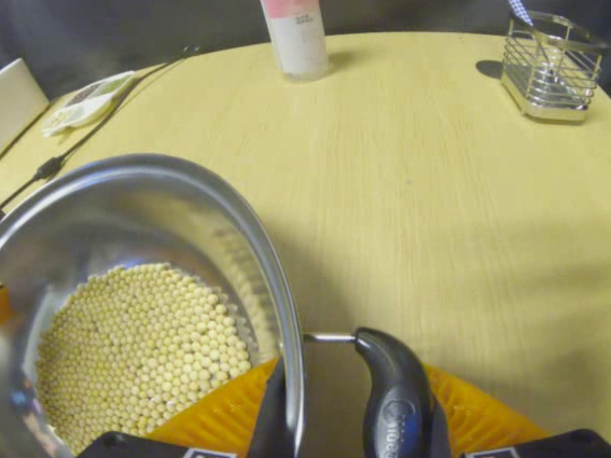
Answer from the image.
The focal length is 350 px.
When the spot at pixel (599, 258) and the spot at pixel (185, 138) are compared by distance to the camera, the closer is the spot at pixel (599, 258).
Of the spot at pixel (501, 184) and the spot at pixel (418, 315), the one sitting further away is the spot at pixel (501, 184).
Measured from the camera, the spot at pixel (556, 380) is 141 millimetres away.
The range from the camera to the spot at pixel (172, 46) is 533 millimetres.
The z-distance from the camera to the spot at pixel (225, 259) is 186 millimetres.
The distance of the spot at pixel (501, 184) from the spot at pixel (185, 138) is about 313 millimetres.
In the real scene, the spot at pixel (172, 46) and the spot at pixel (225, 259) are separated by 570 millimetres, point to point.
